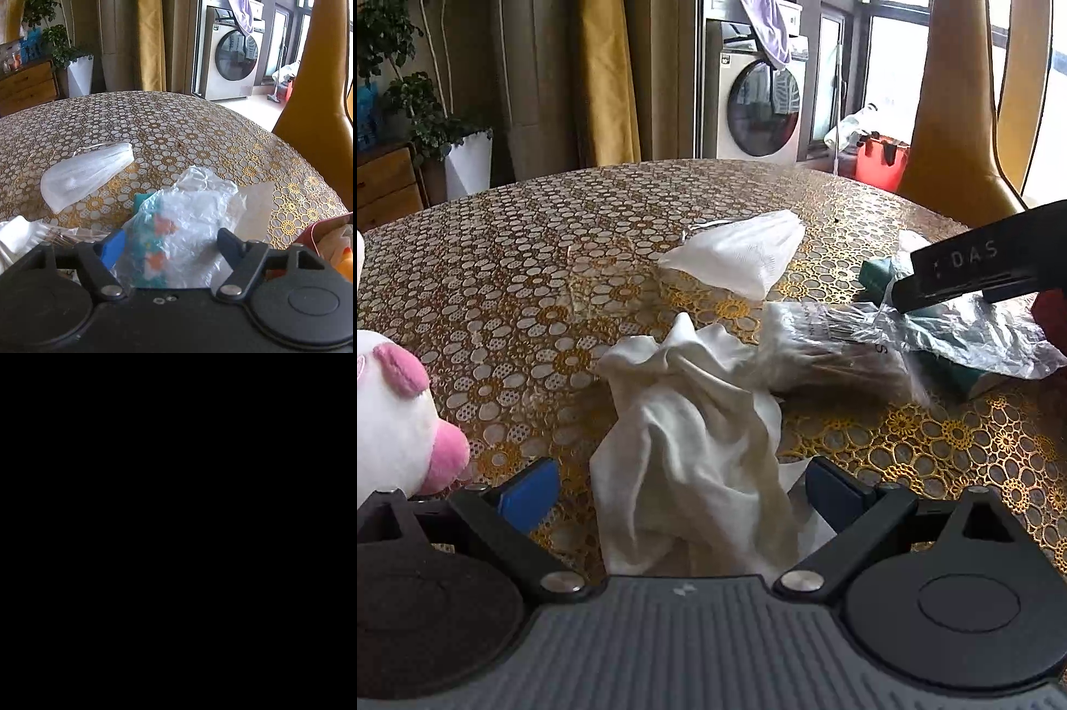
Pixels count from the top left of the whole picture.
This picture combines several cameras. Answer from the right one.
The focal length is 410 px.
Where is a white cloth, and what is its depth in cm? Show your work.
Pixel: (688, 436)
Opposite edges: (593, 492), (781, 429)
Span in pixels = sqrt((781 - 593)^2 + (492 - 429)^2) = 198 px
Physical span ≈ 7.7 cm
Distance from the camera = focal length * physical span / span in pixels = 410 * 7.7 / 198 = 15.9 cm
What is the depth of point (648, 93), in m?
1.221
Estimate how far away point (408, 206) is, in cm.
113.6
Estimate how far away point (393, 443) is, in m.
0.110
